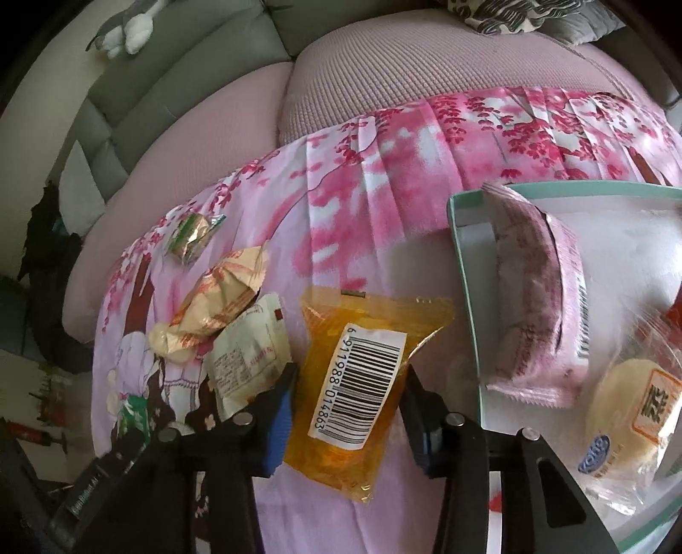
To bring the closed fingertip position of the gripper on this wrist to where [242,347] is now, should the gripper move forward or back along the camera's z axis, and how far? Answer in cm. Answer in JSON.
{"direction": "forward", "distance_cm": 2.9}

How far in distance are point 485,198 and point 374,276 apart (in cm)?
7.9

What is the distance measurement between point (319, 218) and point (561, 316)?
163 mm

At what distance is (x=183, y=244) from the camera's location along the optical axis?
21.3 centimetres

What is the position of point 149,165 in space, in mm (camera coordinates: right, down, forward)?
(-526, -365, 486)

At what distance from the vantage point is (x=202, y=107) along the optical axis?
488 millimetres

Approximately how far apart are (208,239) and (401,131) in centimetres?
20.3

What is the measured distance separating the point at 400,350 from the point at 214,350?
13.6cm

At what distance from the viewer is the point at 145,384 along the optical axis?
0.208m

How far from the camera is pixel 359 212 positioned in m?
0.174

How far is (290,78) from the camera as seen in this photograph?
0.427 meters

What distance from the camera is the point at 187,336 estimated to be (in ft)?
0.550

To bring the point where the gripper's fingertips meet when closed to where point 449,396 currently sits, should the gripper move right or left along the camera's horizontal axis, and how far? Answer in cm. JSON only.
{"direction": "right", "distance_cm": 5.2}

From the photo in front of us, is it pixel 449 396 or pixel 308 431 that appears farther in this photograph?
pixel 449 396

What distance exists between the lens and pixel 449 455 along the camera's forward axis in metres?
0.064

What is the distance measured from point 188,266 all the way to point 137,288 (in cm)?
12.2

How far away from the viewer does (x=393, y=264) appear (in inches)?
6.06

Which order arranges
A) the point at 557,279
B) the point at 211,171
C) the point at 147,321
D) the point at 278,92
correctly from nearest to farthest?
the point at 557,279 < the point at 147,321 < the point at 211,171 < the point at 278,92

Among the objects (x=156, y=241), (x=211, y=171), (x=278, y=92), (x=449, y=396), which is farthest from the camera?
(x=278, y=92)

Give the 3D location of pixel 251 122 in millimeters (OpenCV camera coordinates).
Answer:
(-160, -304, 348)

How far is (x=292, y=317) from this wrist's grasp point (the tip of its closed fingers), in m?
0.059

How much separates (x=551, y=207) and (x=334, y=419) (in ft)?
0.549

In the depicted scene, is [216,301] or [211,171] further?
[211,171]

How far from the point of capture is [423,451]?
67 mm

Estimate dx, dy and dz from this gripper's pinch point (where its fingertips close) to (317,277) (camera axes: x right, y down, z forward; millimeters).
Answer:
(-20, -52, 42)

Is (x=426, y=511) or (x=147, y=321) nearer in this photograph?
(x=426, y=511)

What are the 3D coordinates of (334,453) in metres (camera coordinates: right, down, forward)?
(-0.005, 0.063, 0.095)
